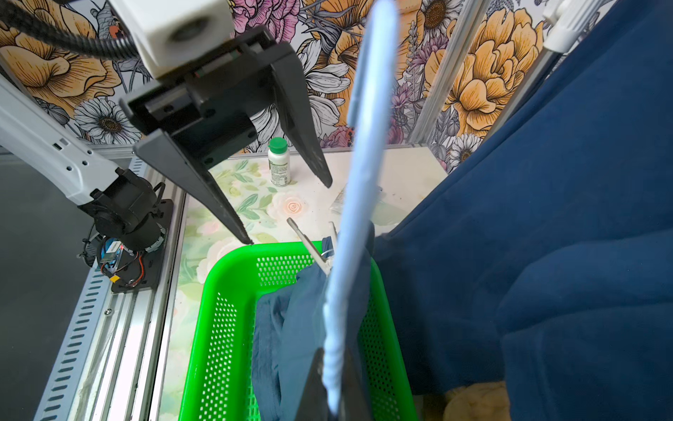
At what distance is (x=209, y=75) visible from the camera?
0.15 m

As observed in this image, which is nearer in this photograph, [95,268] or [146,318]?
[146,318]

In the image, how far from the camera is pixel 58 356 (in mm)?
336

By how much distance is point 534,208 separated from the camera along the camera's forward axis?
0.26 m

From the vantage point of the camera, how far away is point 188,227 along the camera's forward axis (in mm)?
496

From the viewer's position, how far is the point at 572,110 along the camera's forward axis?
25.4 centimetres

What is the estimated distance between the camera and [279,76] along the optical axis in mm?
161

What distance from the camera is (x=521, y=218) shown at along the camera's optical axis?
275 mm

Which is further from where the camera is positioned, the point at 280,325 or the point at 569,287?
the point at 280,325

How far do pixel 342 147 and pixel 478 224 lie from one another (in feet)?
1.73

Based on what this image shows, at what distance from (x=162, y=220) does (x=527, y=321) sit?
59.3 cm

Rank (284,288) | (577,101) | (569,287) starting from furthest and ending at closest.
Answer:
(284,288)
(577,101)
(569,287)

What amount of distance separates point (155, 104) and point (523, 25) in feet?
2.17

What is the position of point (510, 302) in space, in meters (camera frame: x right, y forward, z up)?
(0.125, 0.171, -0.062)

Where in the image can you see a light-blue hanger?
[367, 145]

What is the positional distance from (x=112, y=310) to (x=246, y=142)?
40.2 cm

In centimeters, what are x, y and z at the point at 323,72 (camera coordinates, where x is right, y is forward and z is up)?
(-3.3, 61.7, 32.4)

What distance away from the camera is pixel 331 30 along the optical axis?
55.8cm
